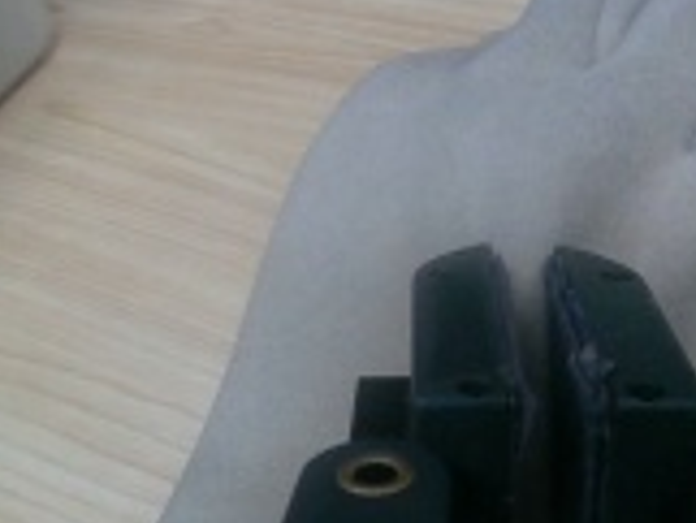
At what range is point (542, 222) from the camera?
143mm

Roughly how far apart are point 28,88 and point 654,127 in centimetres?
28.5

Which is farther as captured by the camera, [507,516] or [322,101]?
[322,101]

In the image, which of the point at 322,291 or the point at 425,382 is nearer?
the point at 425,382

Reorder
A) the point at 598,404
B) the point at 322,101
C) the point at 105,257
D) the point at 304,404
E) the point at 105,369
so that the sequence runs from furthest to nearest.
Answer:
the point at 322,101 → the point at 105,257 → the point at 105,369 → the point at 304,404 → the point at 598,404

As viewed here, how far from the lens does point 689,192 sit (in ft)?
0.462

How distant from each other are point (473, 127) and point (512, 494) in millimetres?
94

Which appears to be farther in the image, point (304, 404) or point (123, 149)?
point (123, 149)

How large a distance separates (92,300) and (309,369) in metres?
0.163

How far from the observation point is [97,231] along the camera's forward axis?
0.314 meters

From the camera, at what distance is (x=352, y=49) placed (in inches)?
13.77

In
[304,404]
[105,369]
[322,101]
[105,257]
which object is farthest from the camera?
[322,101]

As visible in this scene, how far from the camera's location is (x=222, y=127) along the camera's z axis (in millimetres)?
335

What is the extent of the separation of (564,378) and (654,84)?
0.087 m

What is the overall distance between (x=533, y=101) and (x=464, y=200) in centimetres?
2.4

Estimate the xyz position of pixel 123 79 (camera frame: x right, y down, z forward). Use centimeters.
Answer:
(-8.4, -6.9, 36.6)

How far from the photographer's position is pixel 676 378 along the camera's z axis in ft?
0.258

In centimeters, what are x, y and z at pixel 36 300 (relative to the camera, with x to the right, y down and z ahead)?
(-9.6, 1.2, 29.9)

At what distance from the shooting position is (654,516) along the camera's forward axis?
0.077m

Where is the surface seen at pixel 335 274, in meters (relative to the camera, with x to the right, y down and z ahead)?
(-0.002, 0.002, 0.157)

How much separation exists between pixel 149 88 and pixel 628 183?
0.816 feet

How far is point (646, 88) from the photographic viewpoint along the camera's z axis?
0.517 feet

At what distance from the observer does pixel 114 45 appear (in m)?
0.382
